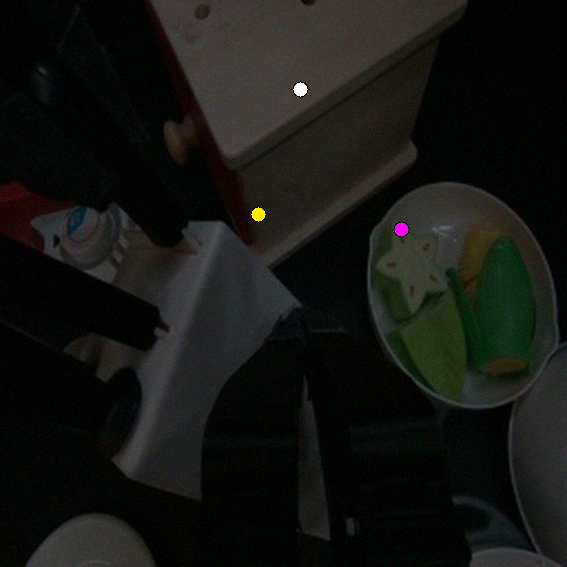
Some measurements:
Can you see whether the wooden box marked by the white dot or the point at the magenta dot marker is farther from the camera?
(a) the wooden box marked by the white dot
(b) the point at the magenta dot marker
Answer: b
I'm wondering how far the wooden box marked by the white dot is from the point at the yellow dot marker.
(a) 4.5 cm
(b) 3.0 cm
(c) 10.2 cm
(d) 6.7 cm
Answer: d
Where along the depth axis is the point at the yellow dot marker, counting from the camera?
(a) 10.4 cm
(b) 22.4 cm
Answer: b
